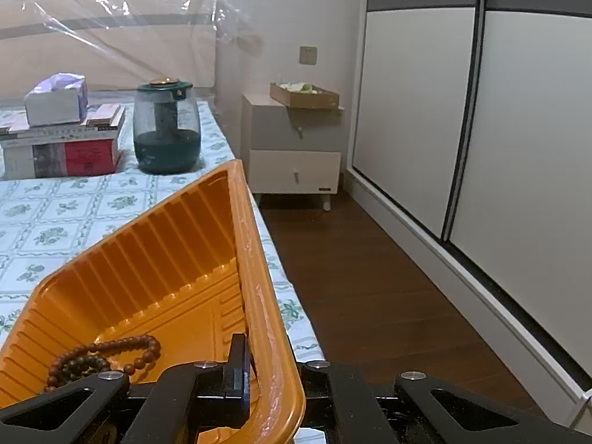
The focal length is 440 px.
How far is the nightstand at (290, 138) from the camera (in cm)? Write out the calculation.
Physical size ≈ 37.9 cm
Edge pixels: (281, 193), (295, 109)
Size in the image = √((295 − 281)² + (193 − 109)²) = 85 px
Depth = focal length × physical size ÷ size in the image = 440 × 37.9 ÷ 85 = 196.2 cm
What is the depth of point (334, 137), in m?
1.856
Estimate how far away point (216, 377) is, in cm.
9.6
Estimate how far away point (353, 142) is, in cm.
218.8
